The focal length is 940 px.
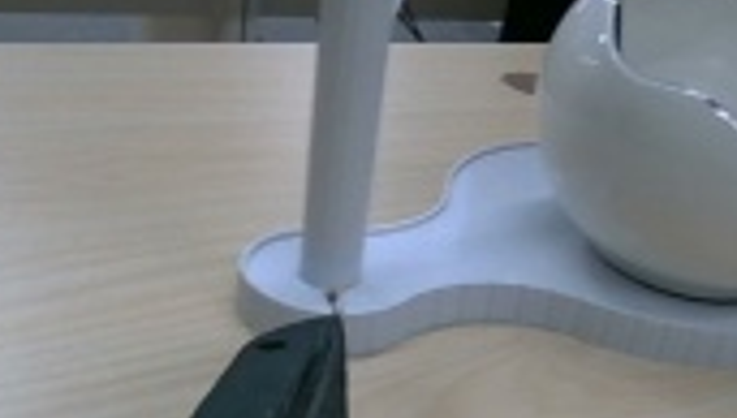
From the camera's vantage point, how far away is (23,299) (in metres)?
0.323

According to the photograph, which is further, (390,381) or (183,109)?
(183,109)

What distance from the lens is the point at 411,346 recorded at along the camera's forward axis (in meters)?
0.306

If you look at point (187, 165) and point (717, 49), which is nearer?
point (717, 49)

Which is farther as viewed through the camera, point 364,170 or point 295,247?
point 295,247

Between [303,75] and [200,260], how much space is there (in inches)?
10.17

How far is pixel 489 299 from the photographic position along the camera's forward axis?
0.322 metres

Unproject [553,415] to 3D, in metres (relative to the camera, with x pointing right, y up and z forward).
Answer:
(0.057, -0.064, 0.280)

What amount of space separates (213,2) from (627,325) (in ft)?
4.703

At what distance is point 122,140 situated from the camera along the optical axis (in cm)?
46.0

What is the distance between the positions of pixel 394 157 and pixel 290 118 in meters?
0.071

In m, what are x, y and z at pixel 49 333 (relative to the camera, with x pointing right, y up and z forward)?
(-0.098, -0.040, 0.304)

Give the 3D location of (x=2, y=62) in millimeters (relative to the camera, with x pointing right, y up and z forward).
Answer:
(-195, 77, 552)

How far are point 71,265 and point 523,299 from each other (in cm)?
15.9

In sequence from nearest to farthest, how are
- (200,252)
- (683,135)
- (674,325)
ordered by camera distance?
(683,135) < (674,325) < (200,252)

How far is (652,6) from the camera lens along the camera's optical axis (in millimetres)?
339

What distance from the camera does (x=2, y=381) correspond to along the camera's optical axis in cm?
28.0

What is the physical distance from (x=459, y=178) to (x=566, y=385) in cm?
13.6

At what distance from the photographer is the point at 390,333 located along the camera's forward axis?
0.303 metres

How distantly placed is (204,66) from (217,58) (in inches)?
0.75

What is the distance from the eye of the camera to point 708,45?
0.359 m

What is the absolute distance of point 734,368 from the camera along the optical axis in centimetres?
30.5

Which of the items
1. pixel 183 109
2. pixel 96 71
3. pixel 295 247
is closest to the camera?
pixel 295 247
